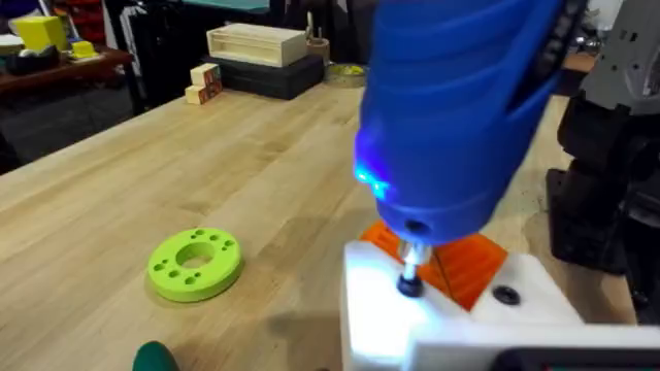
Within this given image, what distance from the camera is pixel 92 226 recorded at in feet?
1.426

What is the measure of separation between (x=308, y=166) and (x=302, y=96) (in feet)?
0.984

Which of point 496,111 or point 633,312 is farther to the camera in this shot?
point 633,312

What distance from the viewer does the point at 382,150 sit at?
0.111m

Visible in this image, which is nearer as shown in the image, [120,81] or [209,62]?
[209,62]

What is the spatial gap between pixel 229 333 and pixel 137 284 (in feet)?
0.371

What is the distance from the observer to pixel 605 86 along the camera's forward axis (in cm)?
36.5

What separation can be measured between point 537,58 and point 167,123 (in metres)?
0.682

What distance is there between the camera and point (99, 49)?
145.8 cm

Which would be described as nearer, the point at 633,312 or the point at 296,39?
the point at 633,312

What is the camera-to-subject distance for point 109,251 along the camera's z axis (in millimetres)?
401

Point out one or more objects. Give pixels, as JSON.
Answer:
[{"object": "dark green vegetable", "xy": [155, 358]}, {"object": "green ring", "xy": [195, 263]}, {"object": "white holder", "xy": [454, 309]}]

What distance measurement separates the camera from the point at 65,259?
0.391 meters

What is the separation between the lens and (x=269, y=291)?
361 mm

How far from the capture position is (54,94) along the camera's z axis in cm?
290.6

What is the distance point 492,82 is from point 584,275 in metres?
0.394

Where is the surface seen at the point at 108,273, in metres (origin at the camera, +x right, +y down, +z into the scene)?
(-0.219, 0.084, 0.376)

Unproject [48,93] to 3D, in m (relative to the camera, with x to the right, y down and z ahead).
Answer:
(-2.165, -0.749, 2.920)
